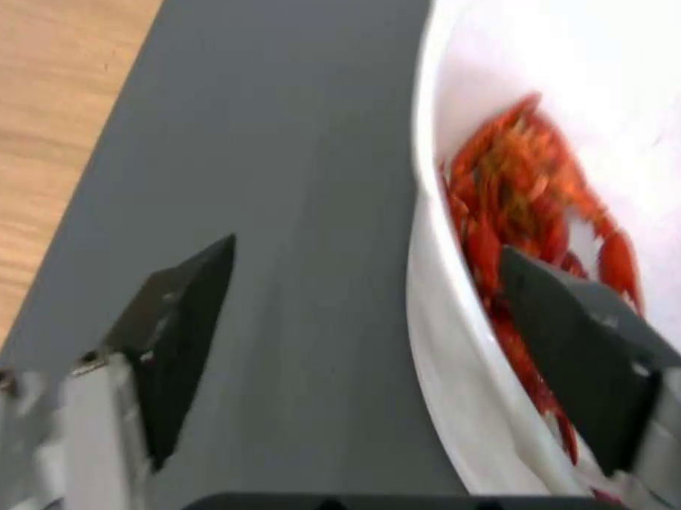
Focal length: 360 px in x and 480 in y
Input: How far does the camera sit from the red shells @ (523, 192), in m? Leave out the unit.
Output: 0.178
Input: Find the distance between the dark grey mat @ (277, 177) and the camera. Use m. Leave out the unit.
Output: 0.204
Input: Between the red shells @ (523, 192) and the dark grey mat @ (277, 177), how far is it, in m? Leave out the unit.
Output: 0.127
Input: I'm wondering how far pixel (412, 477) is from pixel (36, 177). Use m. Leave out the unit.
Output: 0.213
Input: Tell me how far into the scene pixel (46, 131) sits, measured from the camera. Use m. Leave out the unit.
Output: 0.190
Input: Find the depth of pixel (558, 211). Use m. Leave out the unit.
Output: 0.173
Input: Which of pixel (70, 85) or pixel (247, 338) is the shorter distance from the camera?
Output: pixel (247, 338)
